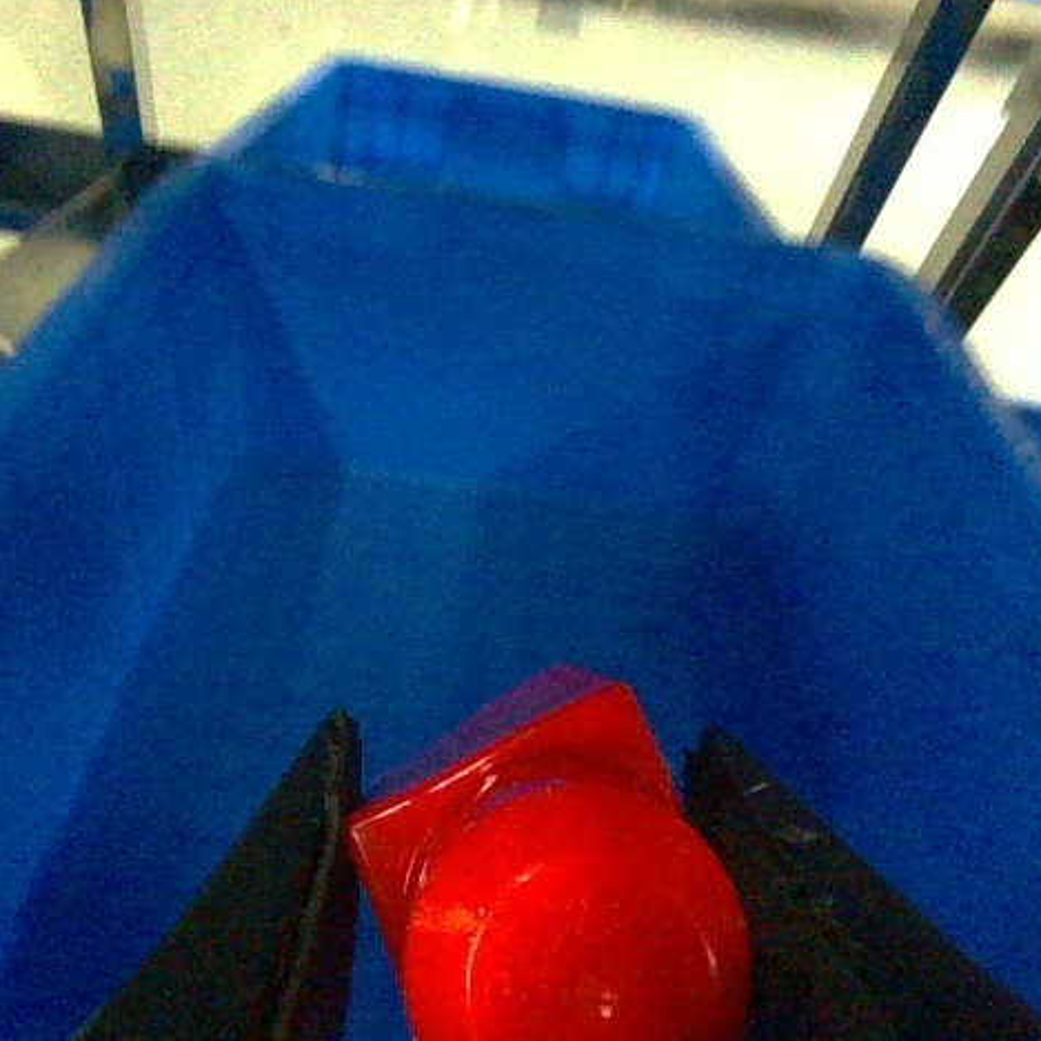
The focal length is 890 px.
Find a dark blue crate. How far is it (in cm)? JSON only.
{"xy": [447, 487], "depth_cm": 49.7}
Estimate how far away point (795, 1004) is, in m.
0.072
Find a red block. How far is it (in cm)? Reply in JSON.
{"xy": [547, 886], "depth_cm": 7.0}
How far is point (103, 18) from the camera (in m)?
0.737
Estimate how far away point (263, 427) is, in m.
0.471
